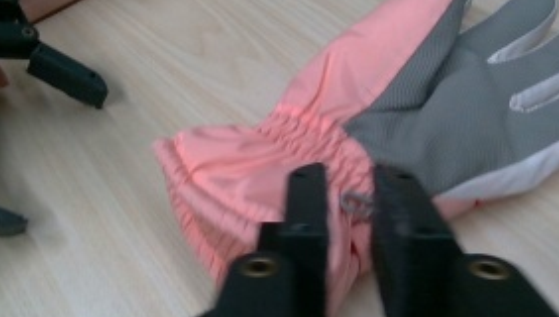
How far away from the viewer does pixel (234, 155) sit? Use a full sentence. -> The depth of pixel (234, 155) is 0.162 metres.
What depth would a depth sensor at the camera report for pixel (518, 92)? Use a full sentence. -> In this image, the depth of pixel (518, 92) is roughly 0.187 metres.
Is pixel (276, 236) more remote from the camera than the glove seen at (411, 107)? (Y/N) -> N
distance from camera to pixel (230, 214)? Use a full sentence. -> The distance between the lens and pixel (230, 214) is 0.138 metres.
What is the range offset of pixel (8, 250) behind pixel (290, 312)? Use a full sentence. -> The distance from the camera to pixel (8, 250) minus the distance to pixel (290, 312) comes out to 0.149 metres.
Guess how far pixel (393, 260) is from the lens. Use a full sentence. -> The camera sees pixel (393, 260) at a depth of 0.083 metres.
